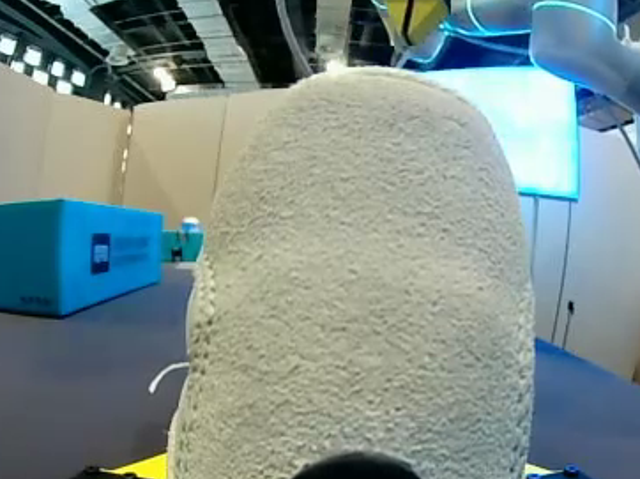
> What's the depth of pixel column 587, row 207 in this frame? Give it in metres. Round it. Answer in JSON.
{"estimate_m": 2.09}
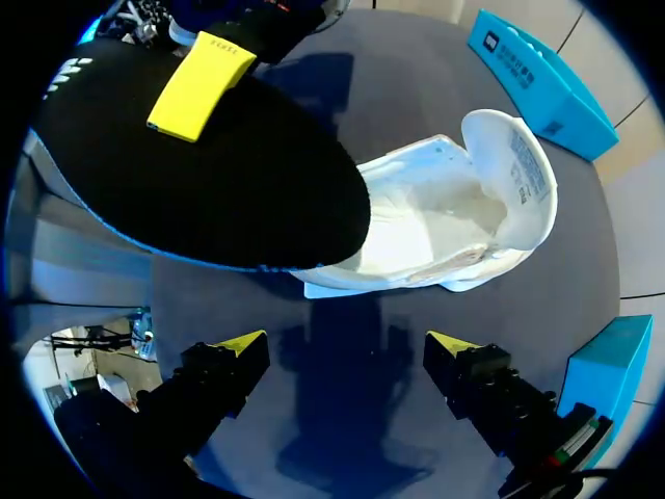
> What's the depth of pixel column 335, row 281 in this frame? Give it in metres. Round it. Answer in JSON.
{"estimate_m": 0.13}
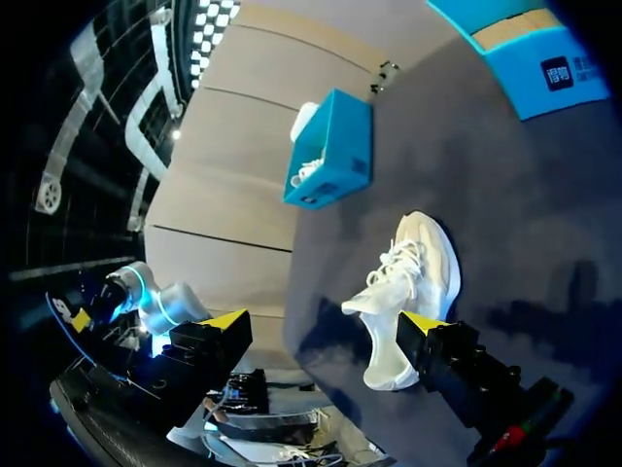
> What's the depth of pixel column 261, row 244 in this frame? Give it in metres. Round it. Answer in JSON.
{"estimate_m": 1.70}
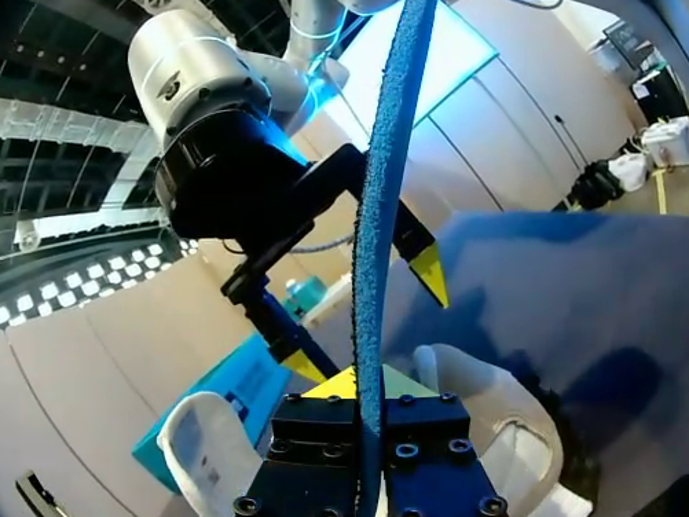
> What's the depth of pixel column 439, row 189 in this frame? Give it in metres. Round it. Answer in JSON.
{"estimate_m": 1.98}
